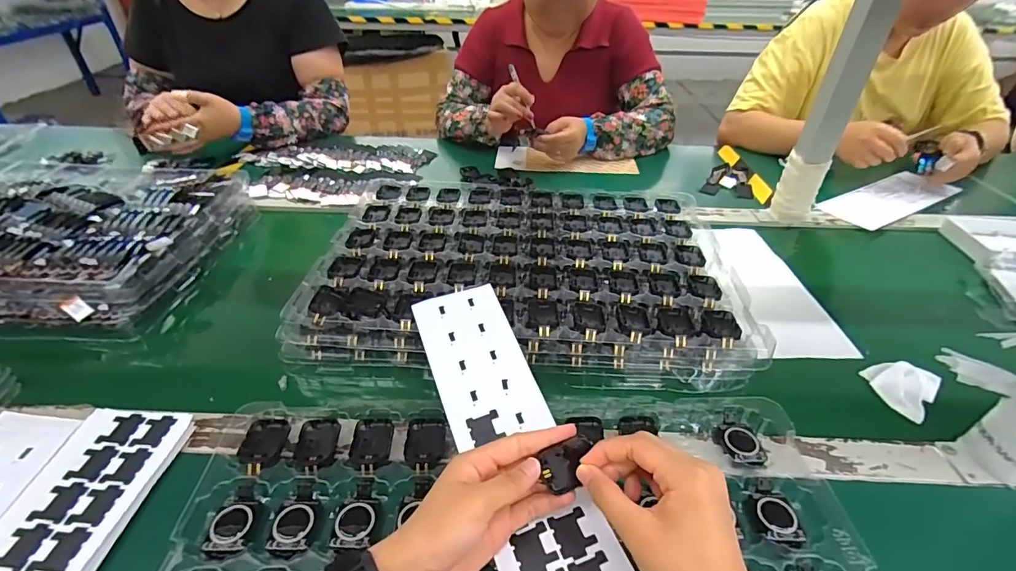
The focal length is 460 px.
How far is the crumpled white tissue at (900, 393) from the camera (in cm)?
48.0
